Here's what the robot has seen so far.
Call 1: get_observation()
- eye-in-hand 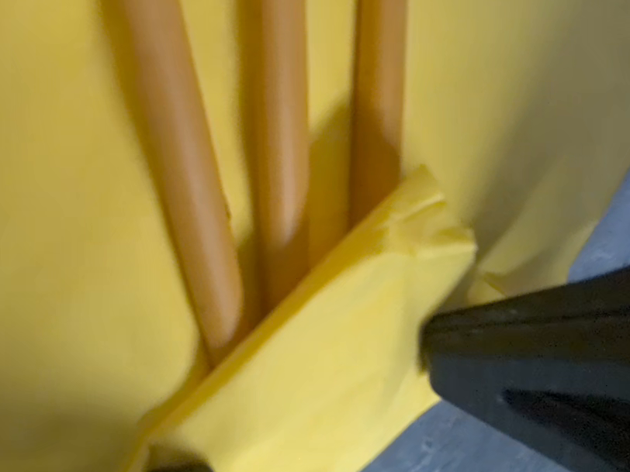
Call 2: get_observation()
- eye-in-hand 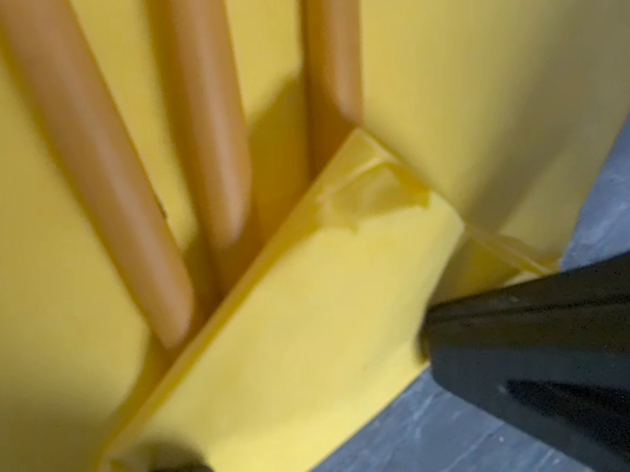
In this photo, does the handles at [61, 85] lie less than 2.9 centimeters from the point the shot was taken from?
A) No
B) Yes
A) No
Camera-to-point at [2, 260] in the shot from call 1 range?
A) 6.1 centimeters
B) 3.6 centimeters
A) 6.1 centimeters
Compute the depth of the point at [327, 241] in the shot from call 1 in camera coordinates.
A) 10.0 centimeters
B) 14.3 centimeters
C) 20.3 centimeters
A) 10.0 centimeters
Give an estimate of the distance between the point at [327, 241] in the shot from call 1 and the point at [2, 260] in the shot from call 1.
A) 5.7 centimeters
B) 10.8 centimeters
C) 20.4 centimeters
A) 5.7 centimeters
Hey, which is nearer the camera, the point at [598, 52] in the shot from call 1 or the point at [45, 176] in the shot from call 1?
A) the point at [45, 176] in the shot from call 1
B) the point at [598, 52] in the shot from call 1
A) the point at [45, 176] in the shot from call 1
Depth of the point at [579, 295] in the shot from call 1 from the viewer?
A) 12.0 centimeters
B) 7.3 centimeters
A) 12.0 centimeters
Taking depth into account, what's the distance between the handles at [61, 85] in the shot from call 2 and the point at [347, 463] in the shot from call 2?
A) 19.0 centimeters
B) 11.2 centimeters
B) 11.2 centimeters
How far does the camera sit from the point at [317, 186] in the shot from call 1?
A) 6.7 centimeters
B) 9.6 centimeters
B) 9.6 centimeters
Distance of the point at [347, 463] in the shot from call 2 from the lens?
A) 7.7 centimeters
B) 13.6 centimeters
B) 13.6 centimeters
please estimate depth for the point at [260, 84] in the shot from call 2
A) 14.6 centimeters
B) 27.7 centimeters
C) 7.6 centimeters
C) 7.6 centimeters
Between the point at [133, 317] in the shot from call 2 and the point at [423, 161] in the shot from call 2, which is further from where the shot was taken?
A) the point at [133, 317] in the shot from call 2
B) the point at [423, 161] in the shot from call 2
B) the point at [423, 161] in the shot from call 2
